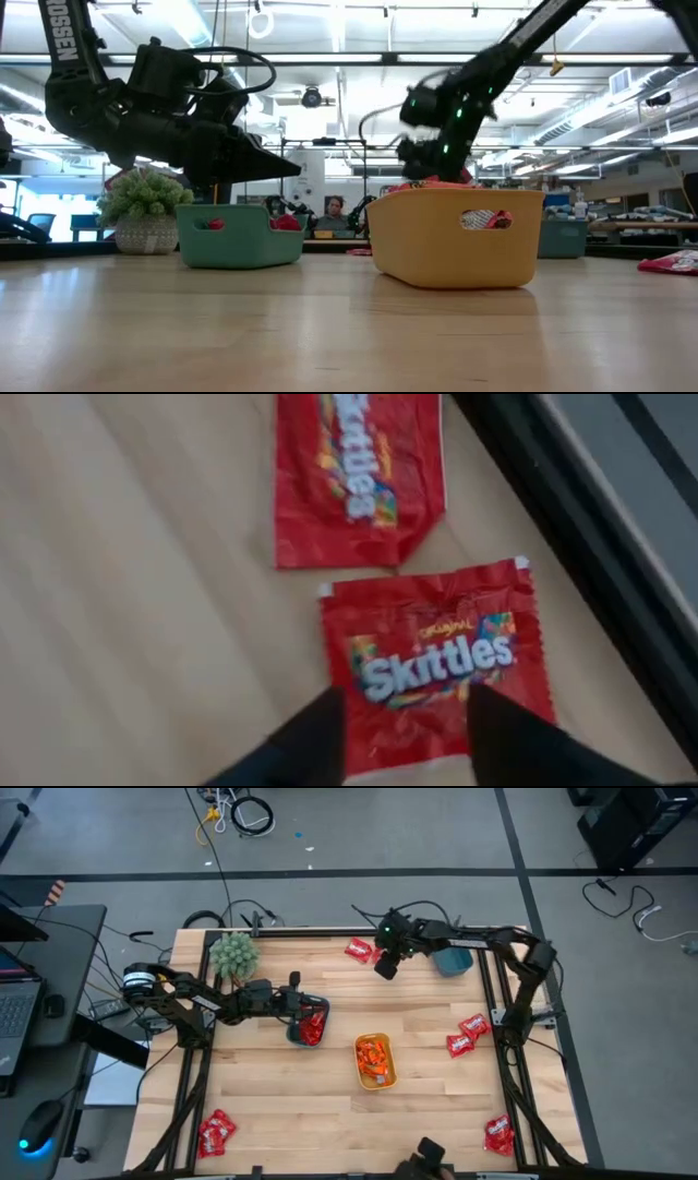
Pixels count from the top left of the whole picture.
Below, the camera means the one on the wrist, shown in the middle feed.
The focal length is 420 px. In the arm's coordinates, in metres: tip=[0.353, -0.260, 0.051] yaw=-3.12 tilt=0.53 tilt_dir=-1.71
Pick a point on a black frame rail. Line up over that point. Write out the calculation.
Black frame rail: at (613, 563)
Spot straight below the gripper: (373, 701)
Gap right in the picture ≈ 0.092 m
Gap up in the picture ≈ 0.053 m
Picture right, in the arm's axes = (cos(yaw), sin(yaw)) = (cos(-3.12), sin(-3.12)) = (-1.000, -0.022)
Picture up, in the arm's axes = (-sin(yaw), cos(yaw)) = (0.022, -1.000)
Move = gap right · picture right + gap up · picture up = 0.092 · (-1.000, -0.022) + 0.053 · (0.022, -1.000) = (-0.091, -0.055) m
New position = tip + move = (0.353, -0.260) + (-0.091, -0.055) = (0.262, -0.315) m
Length of the move = √((-0.091)² + (-0.055)²) = 0.106 m
Already lined up (within 0.02 m)? 0.106 ≥ 0.02, so no
